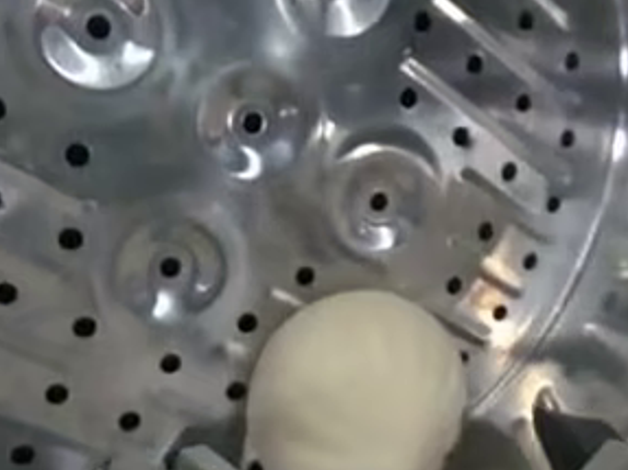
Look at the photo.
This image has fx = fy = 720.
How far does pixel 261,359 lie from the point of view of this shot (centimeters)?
It's about 25cm away.
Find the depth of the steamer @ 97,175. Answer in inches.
The depth is 8in.
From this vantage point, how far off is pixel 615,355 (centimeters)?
About 25cm from the camera.
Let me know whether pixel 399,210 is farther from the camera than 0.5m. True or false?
False.
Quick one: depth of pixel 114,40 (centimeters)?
Roughly 21cm from the viewpoint.
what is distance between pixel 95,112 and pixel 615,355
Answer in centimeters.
Straight line: 19cm.
